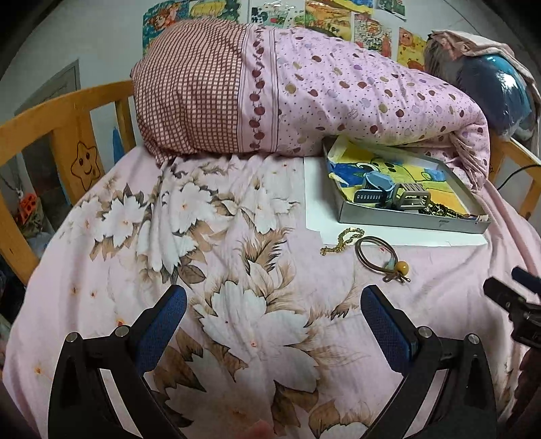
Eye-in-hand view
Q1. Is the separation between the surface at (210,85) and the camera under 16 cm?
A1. No.

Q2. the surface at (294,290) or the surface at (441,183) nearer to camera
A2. surface at (294,290)

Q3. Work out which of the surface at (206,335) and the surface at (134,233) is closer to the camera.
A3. surface at (206,335)

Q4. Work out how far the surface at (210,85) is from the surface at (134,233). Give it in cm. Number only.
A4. 27.3

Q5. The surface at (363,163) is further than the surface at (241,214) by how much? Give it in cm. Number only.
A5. 16.1

